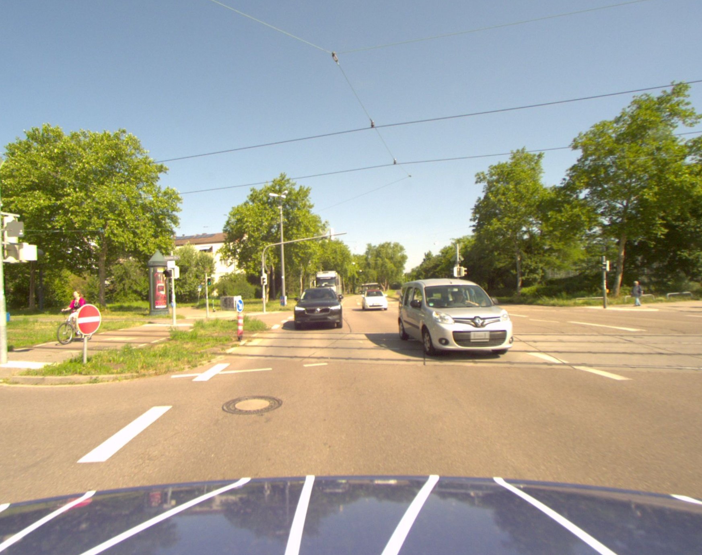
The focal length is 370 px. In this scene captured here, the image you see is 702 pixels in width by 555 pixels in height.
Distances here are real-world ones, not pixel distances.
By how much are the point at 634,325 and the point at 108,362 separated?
55.1ft

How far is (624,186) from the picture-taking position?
94.0 feet

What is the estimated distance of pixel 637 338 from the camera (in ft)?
37.4

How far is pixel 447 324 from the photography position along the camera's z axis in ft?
28.8

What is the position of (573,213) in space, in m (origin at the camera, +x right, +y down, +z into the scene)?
(15.79, -4.58, 28.93)

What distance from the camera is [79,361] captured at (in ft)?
25.4

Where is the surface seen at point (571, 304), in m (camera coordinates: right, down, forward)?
(14.81, 1.97, 27.04)

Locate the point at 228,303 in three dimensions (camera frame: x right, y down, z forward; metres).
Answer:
(-12.35, 2.56, 34.92)

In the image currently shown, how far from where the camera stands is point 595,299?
26785 mm

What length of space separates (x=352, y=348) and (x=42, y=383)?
6.90 metres

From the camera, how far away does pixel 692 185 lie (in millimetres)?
25543

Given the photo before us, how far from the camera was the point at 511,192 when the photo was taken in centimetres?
3534

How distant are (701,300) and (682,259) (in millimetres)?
7603

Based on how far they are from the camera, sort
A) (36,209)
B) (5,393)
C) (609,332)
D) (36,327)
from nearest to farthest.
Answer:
(5,393) → (609,332) → (36,327) → (36,209)

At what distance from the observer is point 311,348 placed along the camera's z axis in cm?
1006

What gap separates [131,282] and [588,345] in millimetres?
54840

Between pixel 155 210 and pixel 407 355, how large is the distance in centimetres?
3233

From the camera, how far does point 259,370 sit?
763 cm

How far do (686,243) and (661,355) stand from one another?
3413 centimetres

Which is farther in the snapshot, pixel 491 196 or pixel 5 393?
pixel 491 196

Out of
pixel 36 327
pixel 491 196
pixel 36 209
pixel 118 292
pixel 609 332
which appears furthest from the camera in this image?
pixel 118 292

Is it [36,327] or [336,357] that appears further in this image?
[36,327]

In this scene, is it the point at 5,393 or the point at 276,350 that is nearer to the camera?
the point at 5,393
